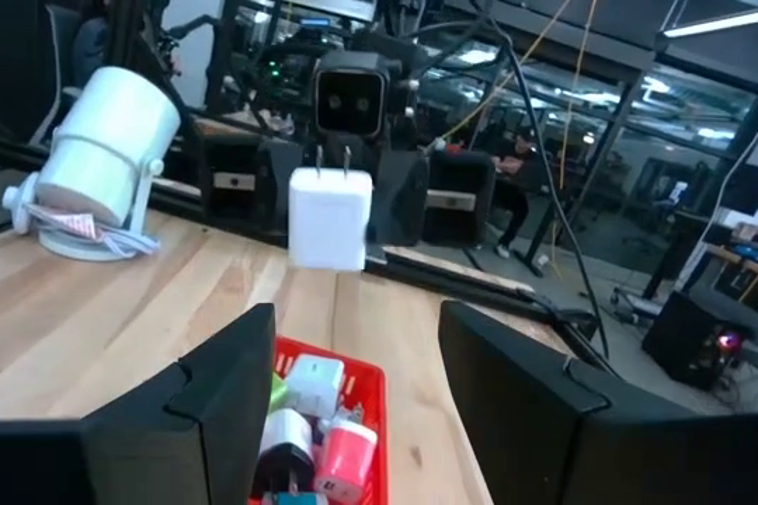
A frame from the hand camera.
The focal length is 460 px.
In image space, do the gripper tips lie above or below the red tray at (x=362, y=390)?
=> In the shot, the gripper tips are above the red tray at (x=362, y=390).
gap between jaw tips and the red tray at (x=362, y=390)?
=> The red tray at (x=362, y=390) is 25.2 cm away.
